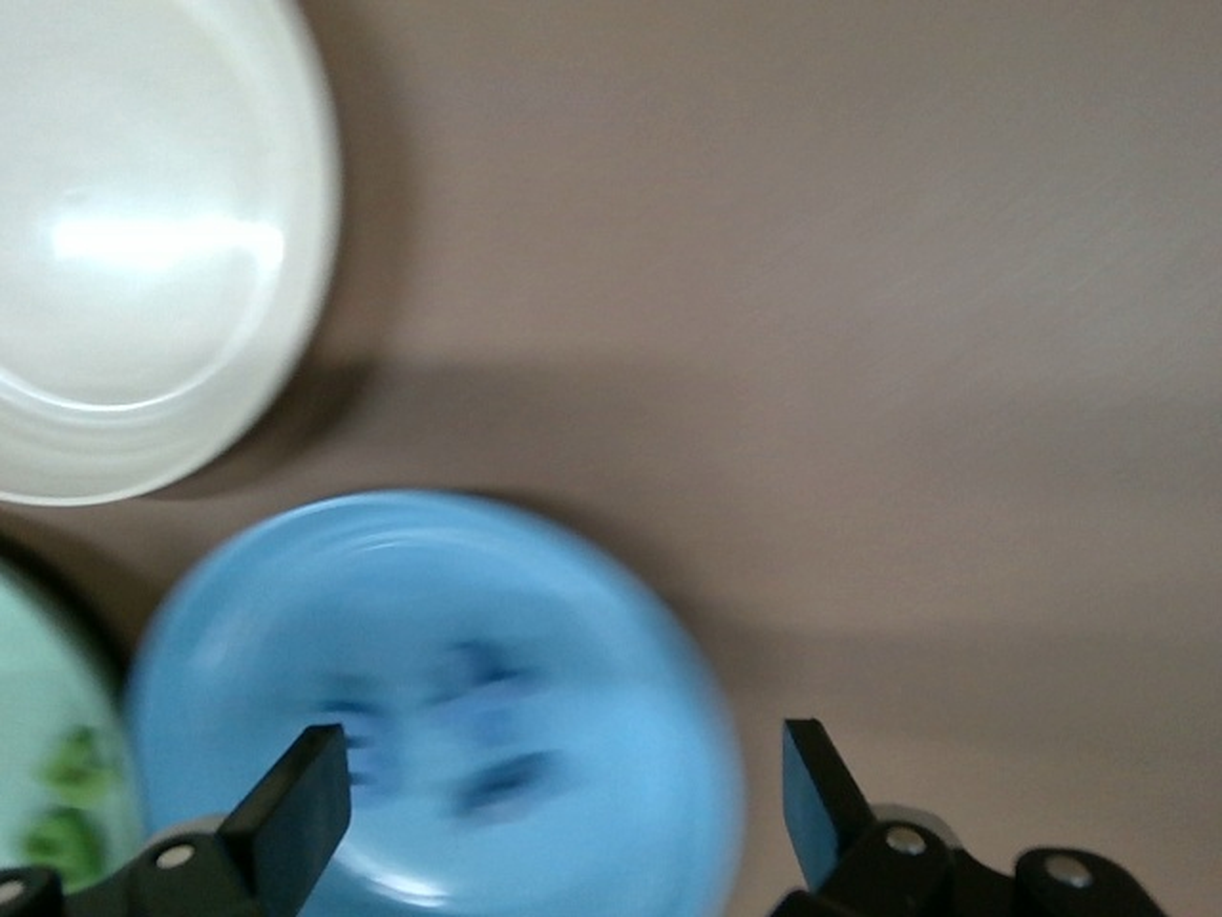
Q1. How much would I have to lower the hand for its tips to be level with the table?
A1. 0.085 meters

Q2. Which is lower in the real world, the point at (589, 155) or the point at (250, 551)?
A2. The point at (589, 155)

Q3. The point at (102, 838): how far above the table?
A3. 0.018 meters

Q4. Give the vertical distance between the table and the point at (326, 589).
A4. 0.016 meters

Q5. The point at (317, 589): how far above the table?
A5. 0.016 meters

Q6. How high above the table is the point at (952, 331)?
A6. 0.000 meters

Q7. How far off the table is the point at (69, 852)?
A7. 0.017 meters

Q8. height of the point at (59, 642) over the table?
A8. 0.016 meters

